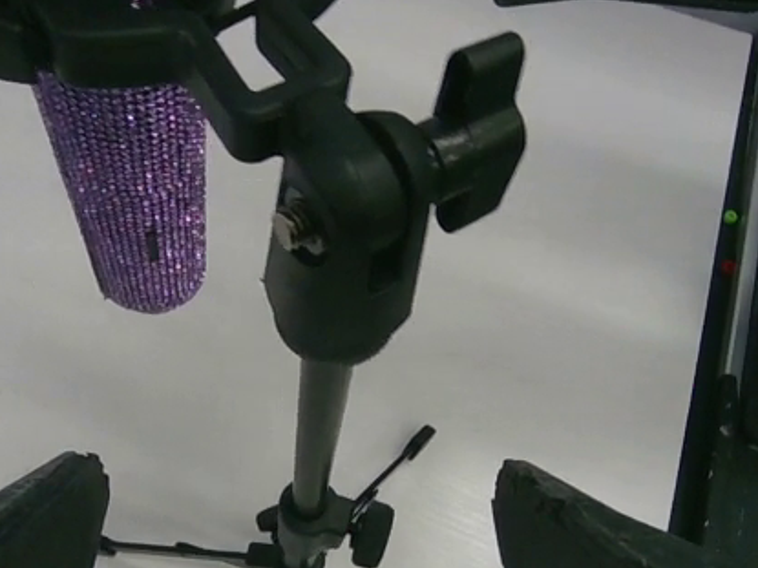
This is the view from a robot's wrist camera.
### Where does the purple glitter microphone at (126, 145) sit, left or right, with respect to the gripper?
Going by the photo, left.

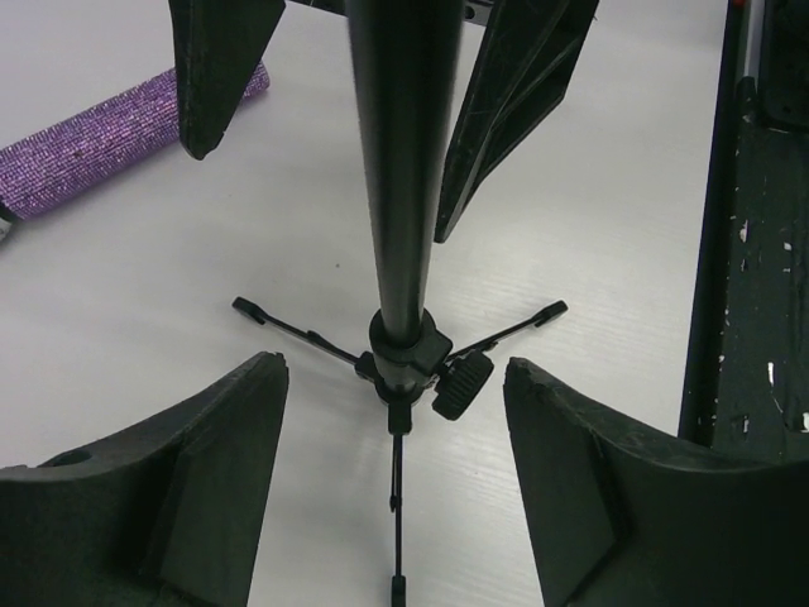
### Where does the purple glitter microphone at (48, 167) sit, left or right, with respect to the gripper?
Going by the photo, left.

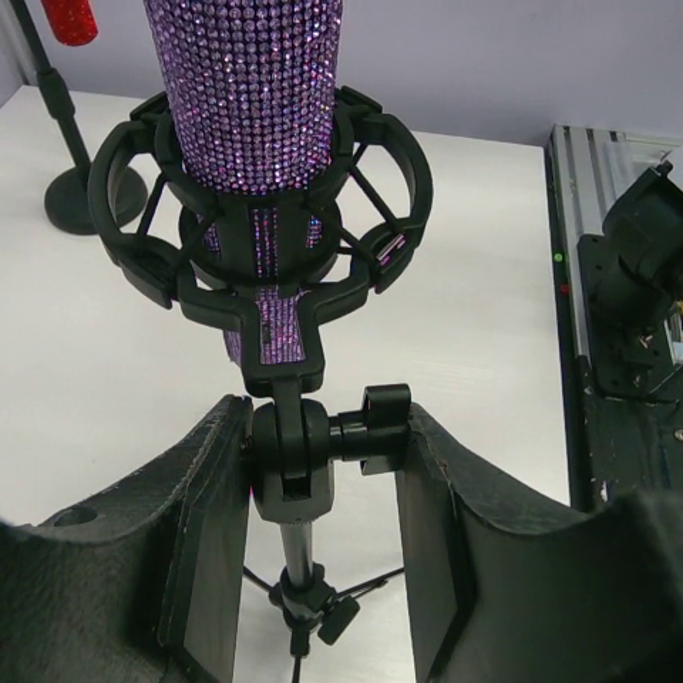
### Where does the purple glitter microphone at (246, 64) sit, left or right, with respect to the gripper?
Going by the photo, left.

